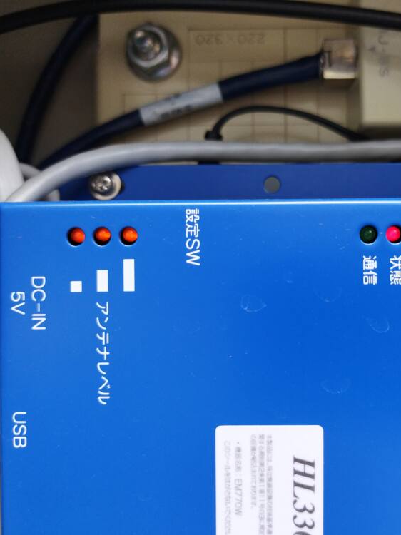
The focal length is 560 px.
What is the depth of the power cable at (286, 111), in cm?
16.6
